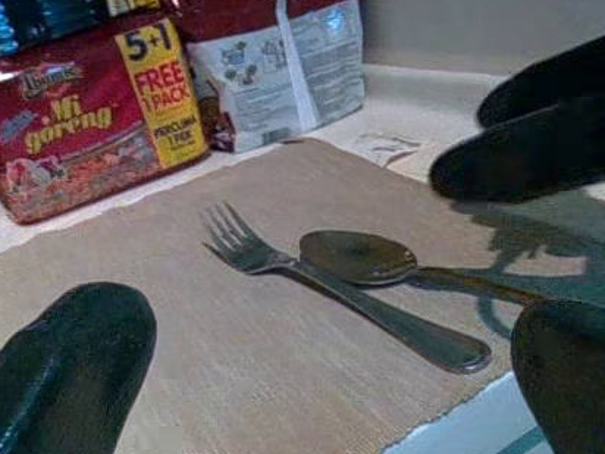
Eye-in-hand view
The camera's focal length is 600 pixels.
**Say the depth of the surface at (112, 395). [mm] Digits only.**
84

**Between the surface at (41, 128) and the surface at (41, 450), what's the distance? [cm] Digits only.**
43.4

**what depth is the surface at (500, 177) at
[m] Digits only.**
0.198

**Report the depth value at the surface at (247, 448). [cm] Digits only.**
20.7

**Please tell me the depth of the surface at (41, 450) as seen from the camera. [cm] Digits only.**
6.3

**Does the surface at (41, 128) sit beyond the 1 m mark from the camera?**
no

